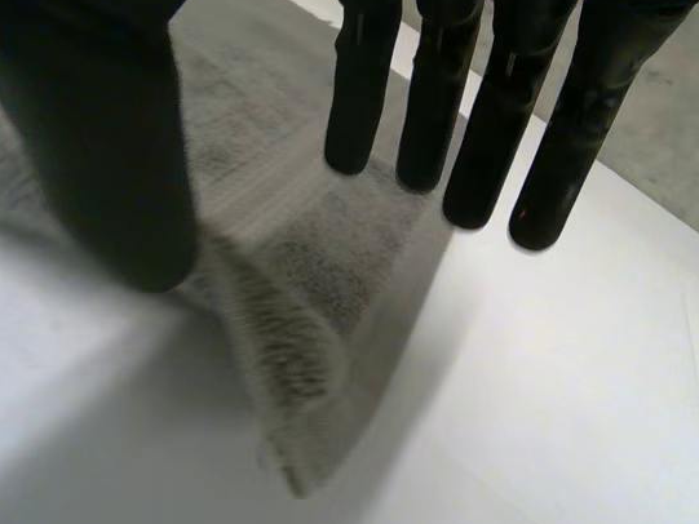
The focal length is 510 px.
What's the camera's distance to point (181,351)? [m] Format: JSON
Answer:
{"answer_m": 0.162}
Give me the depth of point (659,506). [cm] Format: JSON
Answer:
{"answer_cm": 21.2}
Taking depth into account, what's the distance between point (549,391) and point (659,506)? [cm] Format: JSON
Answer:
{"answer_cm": 6.4}
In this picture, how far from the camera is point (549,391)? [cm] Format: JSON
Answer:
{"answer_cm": 23.3}
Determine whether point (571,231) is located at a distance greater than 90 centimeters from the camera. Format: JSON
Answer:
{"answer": false}
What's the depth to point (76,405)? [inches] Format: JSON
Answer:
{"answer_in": 5.4}
